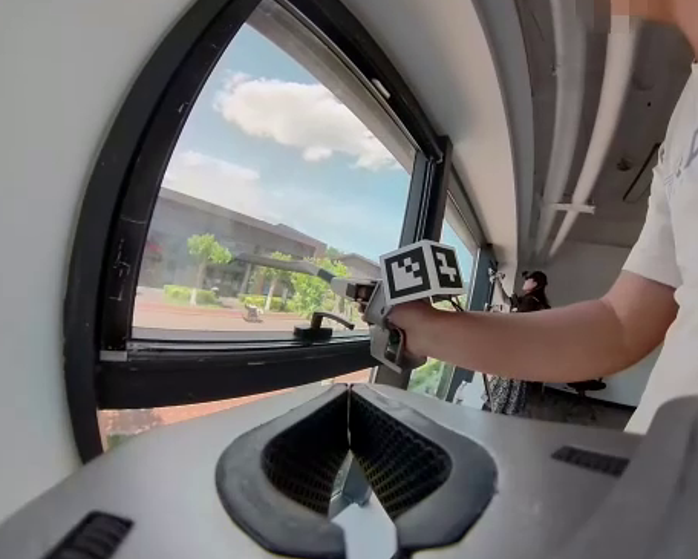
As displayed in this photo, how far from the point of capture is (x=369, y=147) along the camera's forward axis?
68.0cm

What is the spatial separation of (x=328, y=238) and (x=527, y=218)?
2.215 metres

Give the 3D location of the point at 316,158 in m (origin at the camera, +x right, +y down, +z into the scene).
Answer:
(-0.082, -0.304, 0.538)

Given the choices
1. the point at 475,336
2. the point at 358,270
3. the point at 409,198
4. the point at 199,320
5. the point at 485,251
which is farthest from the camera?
the point at 485,251

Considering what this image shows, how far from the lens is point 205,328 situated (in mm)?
403

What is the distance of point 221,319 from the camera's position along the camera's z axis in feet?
1.397

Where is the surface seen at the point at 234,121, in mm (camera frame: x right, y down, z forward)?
(-223, -309, 373)

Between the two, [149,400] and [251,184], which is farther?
[251,184]

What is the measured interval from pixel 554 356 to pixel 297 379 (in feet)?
1.528

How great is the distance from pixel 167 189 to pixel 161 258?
0.381ft

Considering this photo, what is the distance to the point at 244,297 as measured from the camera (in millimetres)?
460

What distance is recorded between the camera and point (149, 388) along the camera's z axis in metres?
0.260

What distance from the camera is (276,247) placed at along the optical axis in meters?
0.502

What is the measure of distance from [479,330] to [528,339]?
0.057 m

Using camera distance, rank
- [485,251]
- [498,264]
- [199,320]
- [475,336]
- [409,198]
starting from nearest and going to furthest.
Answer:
[475,336] < [199,320] < [409,198] < [485,251] < [498,264]

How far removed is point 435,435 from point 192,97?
0.424m

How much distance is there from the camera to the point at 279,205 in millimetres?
488

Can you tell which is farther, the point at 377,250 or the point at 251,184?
the point at 377,250

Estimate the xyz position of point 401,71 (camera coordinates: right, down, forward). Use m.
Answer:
(0.176, -0.685, 0.597)

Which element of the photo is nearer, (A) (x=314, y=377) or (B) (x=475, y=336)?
(B) (x=475, y=336)

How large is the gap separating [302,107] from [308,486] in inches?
25.42

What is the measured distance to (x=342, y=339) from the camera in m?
0.630

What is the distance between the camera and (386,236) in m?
0.823
